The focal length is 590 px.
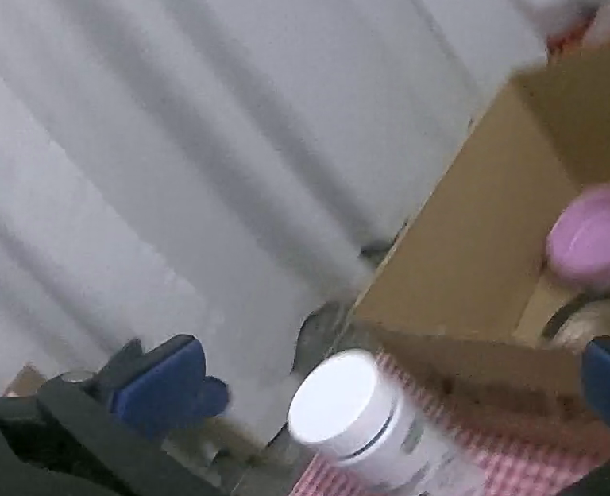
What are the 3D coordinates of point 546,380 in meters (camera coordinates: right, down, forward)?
(0.095, 0.054, 0.220)

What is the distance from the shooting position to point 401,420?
27.6 cm

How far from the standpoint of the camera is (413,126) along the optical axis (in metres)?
1.51

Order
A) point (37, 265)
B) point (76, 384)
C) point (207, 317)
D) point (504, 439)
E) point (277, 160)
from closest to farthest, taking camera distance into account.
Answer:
point (76, 384), point (504, 439), point (37, 265), point (207, 317), point (277, 160)

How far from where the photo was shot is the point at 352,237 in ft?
4.79

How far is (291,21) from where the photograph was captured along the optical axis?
1.33 meters

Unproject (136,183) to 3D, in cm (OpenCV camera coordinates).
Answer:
(-35.1, -12.9, 119.1)

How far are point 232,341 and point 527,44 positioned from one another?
1.05 meters

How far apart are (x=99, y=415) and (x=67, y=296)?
1.10 meters

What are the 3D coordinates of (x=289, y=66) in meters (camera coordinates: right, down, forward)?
(-0.042, -0.417, 1.330)

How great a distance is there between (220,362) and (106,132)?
20.46 inches

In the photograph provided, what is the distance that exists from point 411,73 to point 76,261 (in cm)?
97.0

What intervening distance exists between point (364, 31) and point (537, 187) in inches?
45.31

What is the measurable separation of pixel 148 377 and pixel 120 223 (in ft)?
3.52

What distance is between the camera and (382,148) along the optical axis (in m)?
1.47

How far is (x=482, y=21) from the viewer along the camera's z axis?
145.6 centimetres

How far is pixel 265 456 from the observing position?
1161 mm

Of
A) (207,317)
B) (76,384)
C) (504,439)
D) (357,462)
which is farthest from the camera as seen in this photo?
(207,317)

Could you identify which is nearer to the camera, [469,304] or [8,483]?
[8,483]

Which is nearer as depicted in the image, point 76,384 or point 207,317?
point 76,384

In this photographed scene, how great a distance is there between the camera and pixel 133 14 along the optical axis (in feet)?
3.74

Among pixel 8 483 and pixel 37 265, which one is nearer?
pixel 8 483

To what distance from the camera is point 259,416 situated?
48.63 inches
